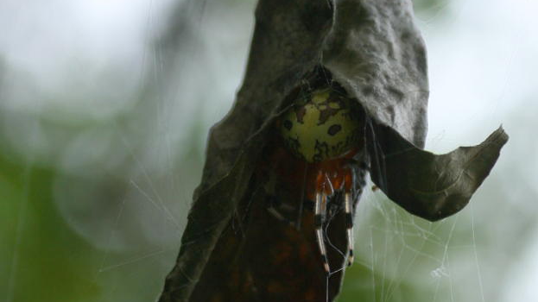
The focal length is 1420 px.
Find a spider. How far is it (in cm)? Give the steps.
Position in the image: (324, 154)
Endpoints: (319, 88), (328, 273)
Span in the image = sqrt((328 - 319)^2 + (273 - 88)^2) = 185 px
Actual span ≈ 2.4 cm
Distance = focal length * actual span / span in the image = 1420 * 2.4 / 185 = 18.4 cm
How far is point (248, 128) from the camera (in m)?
0.175
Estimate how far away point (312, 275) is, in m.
0.189
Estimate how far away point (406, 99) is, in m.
0.178
